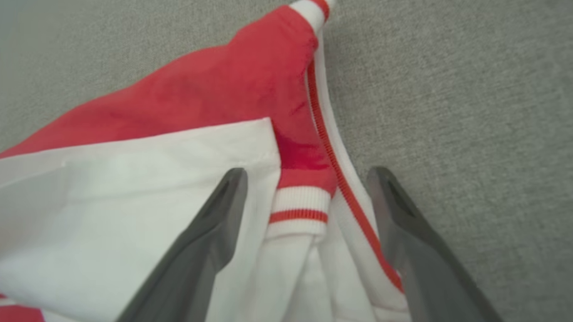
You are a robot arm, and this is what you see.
[request] What's the range from the camera to the surface at (542, 128) (cm)? Just the number.
[reply] 8.5
[request] Which is more close to camera, the surface at (501, 193) or the surface at (364, 47)?
[reply] surface at (501, 193)
[request] Checking: how far is the surface at (449, 20) from my camera right now (cm)? Just the number.
[reply] 10.2
[request] How far apart, point to point, are the surface at (542, 128) and the surface at (449, 20) (cm)? Just the number.
[reply] 4.6
[request] Checking: how far is the surface at (347, 189) from my camera right now (cm)? Just the number.
[reply] 10.3
[request] How far does the camera sit from the surface at (389, 314) (cm)? Just the number.
[reply] 8.8
